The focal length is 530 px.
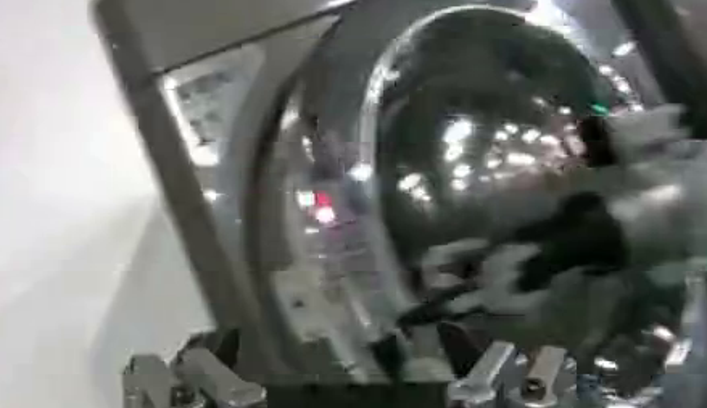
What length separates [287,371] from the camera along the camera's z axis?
1.855 feet

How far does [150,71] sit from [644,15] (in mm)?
723

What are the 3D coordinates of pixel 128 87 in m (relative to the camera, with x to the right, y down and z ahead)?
(-0.271, -0.139, 0.623)

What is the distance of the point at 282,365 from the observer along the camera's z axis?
0.57 metres

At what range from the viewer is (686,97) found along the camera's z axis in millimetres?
824

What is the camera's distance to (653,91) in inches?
31.25

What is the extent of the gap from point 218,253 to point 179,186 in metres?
0.09

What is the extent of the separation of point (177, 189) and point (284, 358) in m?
0.23

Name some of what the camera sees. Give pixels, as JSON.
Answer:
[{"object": "door", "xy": [495, 134]}]

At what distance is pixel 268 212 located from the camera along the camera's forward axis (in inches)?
23.18

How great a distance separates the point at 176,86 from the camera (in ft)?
1.99

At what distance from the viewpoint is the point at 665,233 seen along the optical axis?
391mm

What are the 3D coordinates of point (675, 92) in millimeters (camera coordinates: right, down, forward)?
(482, -167, 829)

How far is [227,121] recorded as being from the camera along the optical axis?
1.999 ft
